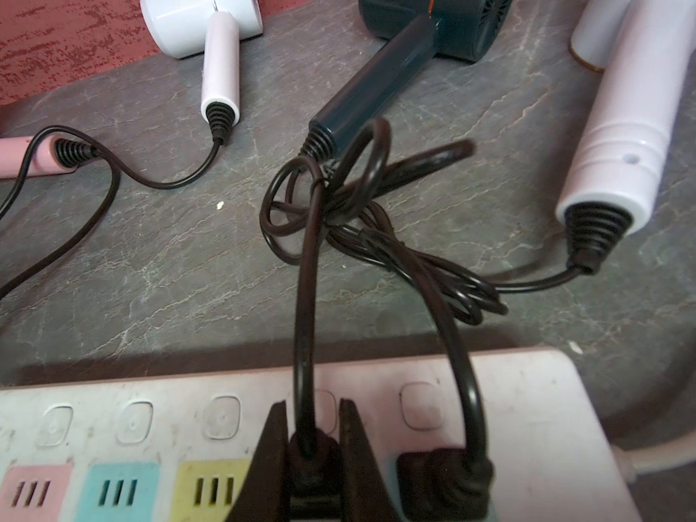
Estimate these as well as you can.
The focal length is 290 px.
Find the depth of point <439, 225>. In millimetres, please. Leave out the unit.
194

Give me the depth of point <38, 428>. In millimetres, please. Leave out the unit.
123

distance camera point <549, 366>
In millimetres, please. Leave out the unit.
123

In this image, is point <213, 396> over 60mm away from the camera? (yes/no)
yes

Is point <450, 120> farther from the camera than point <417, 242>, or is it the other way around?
point <450, 120>

